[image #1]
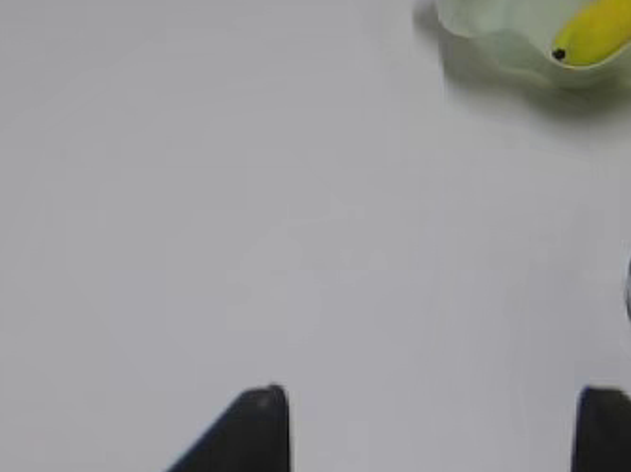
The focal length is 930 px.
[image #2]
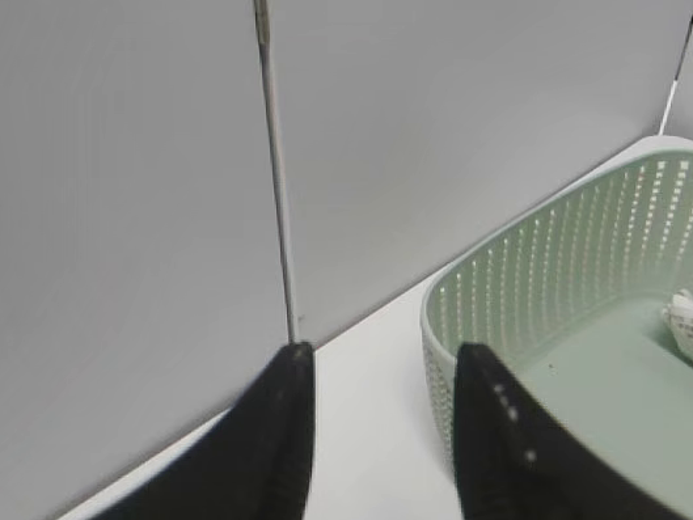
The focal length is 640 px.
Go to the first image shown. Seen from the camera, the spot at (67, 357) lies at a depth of 437 millimetres.
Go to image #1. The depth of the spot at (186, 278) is 463 millimetres.
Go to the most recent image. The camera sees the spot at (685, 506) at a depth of 351 millimetres.
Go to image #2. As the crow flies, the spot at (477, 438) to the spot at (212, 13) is 255 millimetres.
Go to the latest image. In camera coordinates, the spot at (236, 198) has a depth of 357 millimetres.
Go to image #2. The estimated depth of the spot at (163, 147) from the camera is 312 millimetres.
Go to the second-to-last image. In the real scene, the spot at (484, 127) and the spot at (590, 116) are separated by 62 millimetres, point to point.
